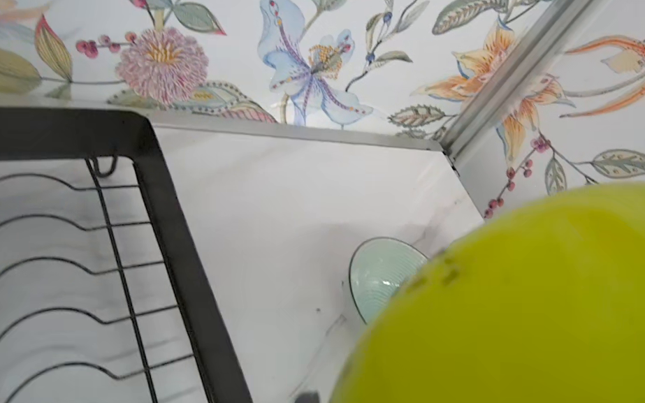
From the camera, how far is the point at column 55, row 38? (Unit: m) Roughly 0.427 meters from the viewpoint.
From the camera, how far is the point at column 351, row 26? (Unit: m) Roughly 0.541 meters from the viewpoint.
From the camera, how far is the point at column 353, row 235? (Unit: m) Roughly 0.514 meters from the viewpoint.
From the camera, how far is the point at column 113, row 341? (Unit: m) Roughly 0.318 meters from the viewpoint.
